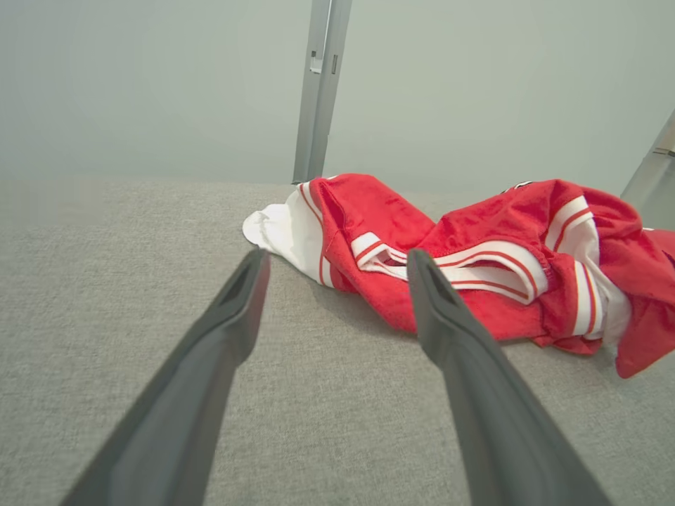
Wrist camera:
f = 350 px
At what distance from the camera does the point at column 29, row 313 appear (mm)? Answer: 202 mm
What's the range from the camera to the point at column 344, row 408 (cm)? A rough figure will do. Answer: 20 cm
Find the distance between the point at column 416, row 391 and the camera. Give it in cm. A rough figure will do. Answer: 21 cm
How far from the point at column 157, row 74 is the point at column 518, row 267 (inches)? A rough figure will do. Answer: 23 in
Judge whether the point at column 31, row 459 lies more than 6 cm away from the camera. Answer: yes
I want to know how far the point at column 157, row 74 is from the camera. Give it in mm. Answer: 537 mm
